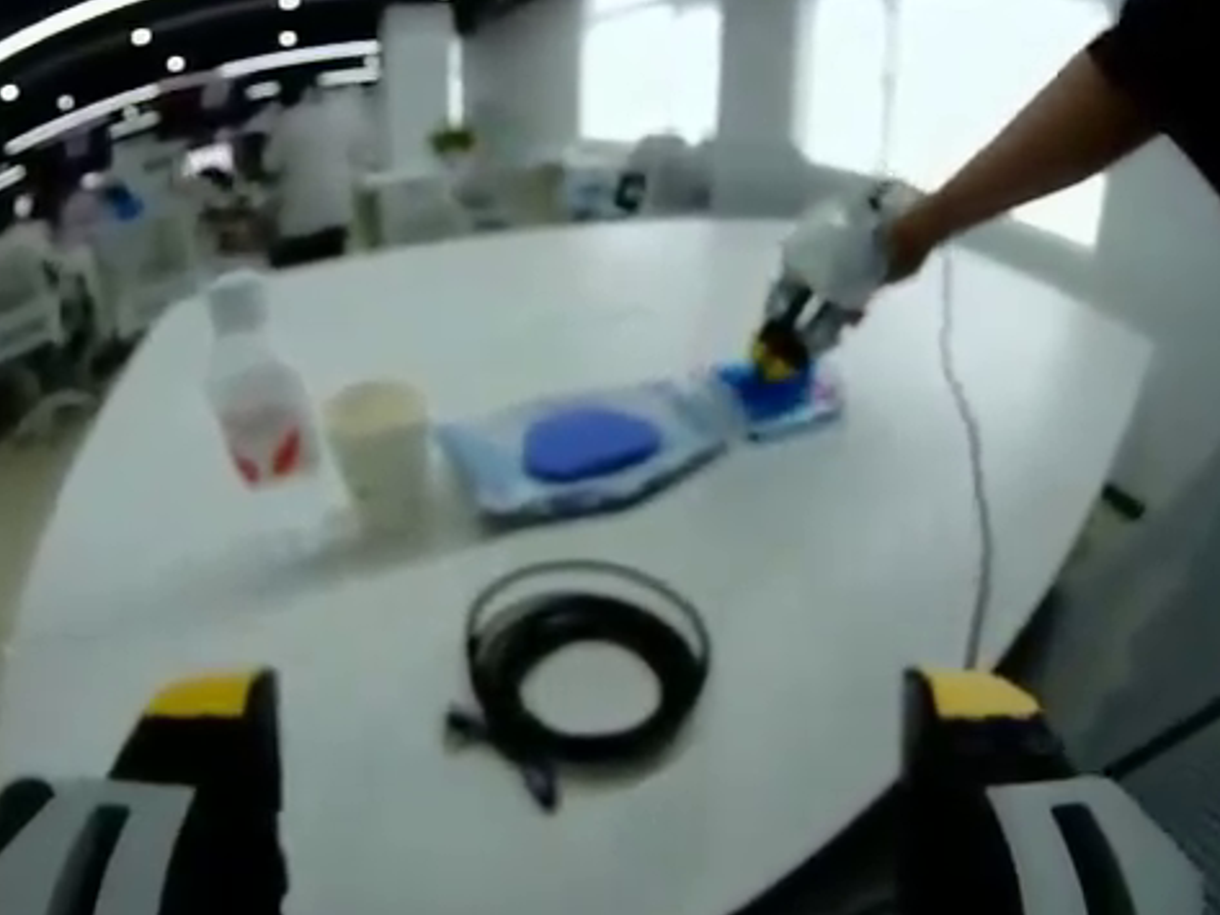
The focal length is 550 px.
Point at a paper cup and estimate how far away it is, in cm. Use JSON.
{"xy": [375, 421], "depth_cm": 30.5}
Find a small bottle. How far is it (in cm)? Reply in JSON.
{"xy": [261, 403], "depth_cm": 25.7}
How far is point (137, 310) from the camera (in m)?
1.83
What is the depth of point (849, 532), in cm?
34.1
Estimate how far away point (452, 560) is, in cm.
31.9
